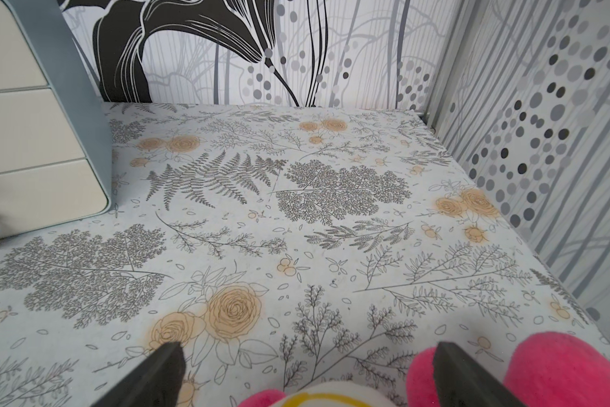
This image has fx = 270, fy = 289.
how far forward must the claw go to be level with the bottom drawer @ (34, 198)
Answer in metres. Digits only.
0.133
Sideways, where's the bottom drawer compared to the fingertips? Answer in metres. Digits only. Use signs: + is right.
-0.223
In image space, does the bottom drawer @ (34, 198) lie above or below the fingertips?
above
